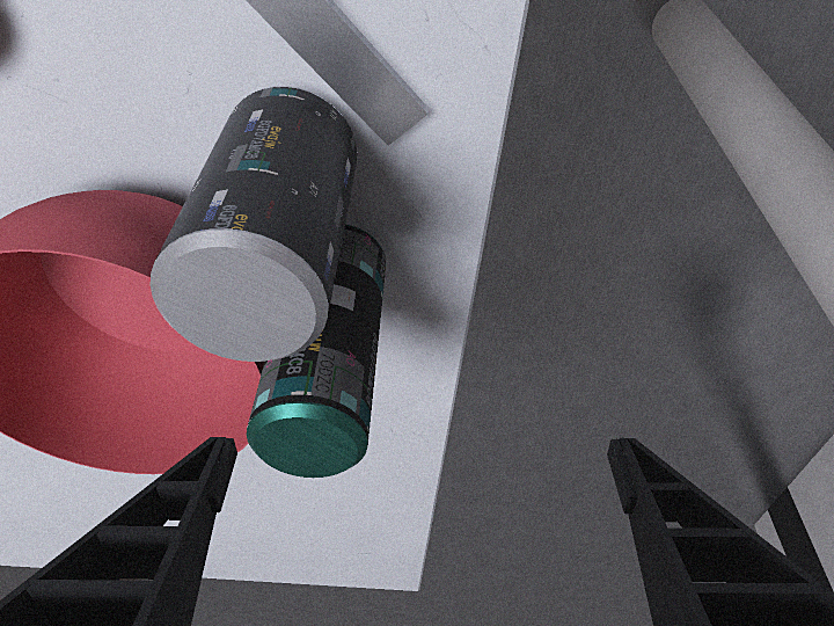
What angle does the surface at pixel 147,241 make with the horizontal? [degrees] 86
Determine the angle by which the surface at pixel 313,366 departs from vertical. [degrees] 0
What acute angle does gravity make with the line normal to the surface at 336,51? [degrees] 0
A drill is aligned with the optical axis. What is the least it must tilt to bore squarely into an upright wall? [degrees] 47
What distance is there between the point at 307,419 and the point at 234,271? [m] 0.07
